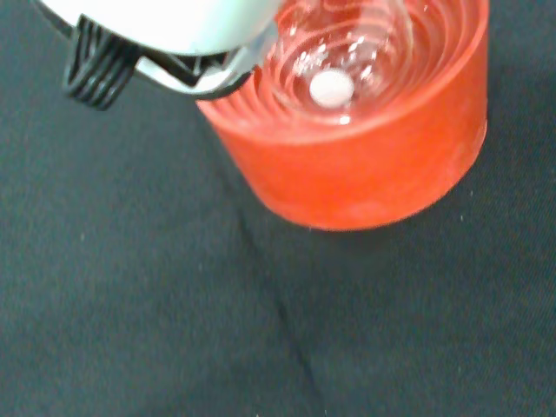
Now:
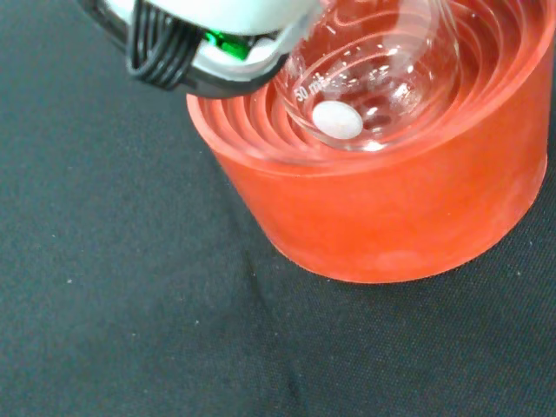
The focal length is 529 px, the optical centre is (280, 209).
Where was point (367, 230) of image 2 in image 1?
[343, 183]
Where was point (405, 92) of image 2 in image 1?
[370, 74]
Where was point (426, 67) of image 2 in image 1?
[387, 53]
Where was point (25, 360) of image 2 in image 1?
[49, 303]
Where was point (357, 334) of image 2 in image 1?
[334, 269]
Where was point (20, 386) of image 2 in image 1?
[46, 325]
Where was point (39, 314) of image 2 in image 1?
[57, 266]
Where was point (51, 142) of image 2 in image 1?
[53, 116]
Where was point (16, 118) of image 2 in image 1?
[15, 94]
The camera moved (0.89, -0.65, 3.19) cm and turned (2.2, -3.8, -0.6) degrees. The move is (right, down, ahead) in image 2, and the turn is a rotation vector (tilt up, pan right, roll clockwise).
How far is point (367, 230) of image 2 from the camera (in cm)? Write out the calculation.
In image 1: (343, 183)
Lens distortion: small
Without the rotation = (343, 183) rotated by (-2.2, 3.8, 0.6) degrees = (379, 204)
Shift in y = 204 − 230 = -26 px
Pixels from centre = 204 − 209 = -5 px
Depth = (focal length × move down − pixels from centre × move ahead) ÷ shift = (529 × (-0.65) − (-5) × 3.19) ÷ (-26) = (-343.85 − (-15.95)) ÷ (-26) = -327.9 ÷ (-26) = 12.6 cm
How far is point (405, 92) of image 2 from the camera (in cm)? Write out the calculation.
In image 1: (370, 74)
Lens distortion: small
Without the rotation = (370, 74) rotated by (-2.2, 3.8, 0.6) degrees = (407, 95)
Shift in y = 95 − 92 = 3 px, too small to triangulate
Depth by eye ≈ 14.0 cm
